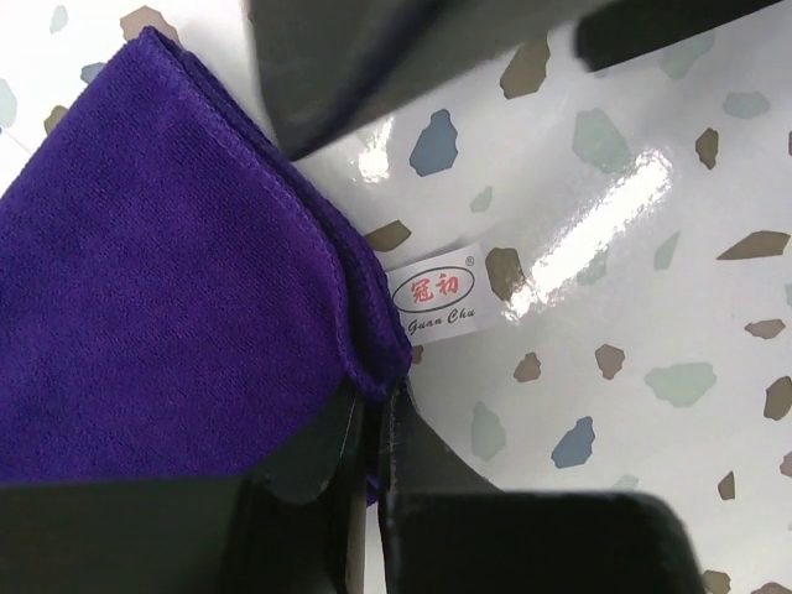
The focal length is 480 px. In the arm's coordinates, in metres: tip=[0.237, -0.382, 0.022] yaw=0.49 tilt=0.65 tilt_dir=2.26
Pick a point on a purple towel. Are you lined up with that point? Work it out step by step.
Purple towel: pixel (191, 300)
Spot straight below the gripper: (381, 371)
Error right in the picture ~ -0.053 m
Error up in the picture ~ 0.025 m
Picture right, in the arm's axes = (cos(yaw), sin(yaw)) = (cos(0.49), sin(0.49)) = (0.882, 0.471)
Picture up, in the arm's axes = (-sin(yaw), cos(yaw)) = (-0.471, 0.882)
Move = error right * picture right + error up * picture up = -0.053 * (0.882, 0.471) + 0.025 * (-0.471, 0.882) = (-0.059, -0.003) m
Target = tip + move = (0.237, -0.382) + (-0.059, -0.003) = (0.178, -0.385) m
Length of the move = sqrt((-0.059)**2 + (-0.003)**2) = 0.059 m
Lined up (within 0.02 m)? 0.059 >= 0.02, so no
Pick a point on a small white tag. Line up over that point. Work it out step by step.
Small white tag: pixel (441, 293)
Spot straight below the gripper: (381, 371)
Error right in the picture ~ 0.019 m
Error up in the picture ~ 0.026 m
Picture right, in the arm's axes = (cos(yaw), sin(yaw)) = (cos(0.49), sin(0.49)) = (0.882, 0.471)
Picture up, in the arm's axes = (-sin(yaw), cos(yaw)) = (-0.471, 0.882)
Move = error right * picture right + error up * picture up = 0.019 * (0.882, 0.471) + 0.026 * (-0.471, 0.882) = (0.005, 0.032) m
Target = tip + move = (0.237, -0.382) + (0.005, 0.032) = (0.242, -0.350) m
Length of the move = sqrt(0.005**2 + 0.032**2) = 0.032 m
Lined up to begin with (within 0.02 m)? 0.032 >= 0.02, so no
